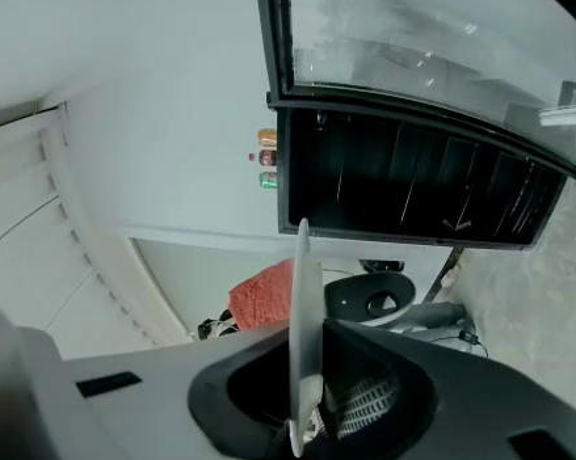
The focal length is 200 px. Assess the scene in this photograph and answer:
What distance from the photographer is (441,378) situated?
4.0cm

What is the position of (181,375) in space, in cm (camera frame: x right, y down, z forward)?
(-3.5, 4.5, 5.3)

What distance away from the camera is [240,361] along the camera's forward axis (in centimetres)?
6.4

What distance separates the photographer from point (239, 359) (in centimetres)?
6.5

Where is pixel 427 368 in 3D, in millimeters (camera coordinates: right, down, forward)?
(42, 45, 46)

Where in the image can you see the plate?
(301, 308)

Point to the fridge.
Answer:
(416,189)

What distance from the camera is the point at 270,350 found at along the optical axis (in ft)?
0.25

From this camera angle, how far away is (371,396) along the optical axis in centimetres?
6.4

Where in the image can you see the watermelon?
[264, 292]

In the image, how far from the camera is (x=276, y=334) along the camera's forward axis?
0.287 feet

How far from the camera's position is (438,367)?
0.04m

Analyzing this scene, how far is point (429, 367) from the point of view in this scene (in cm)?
4.6
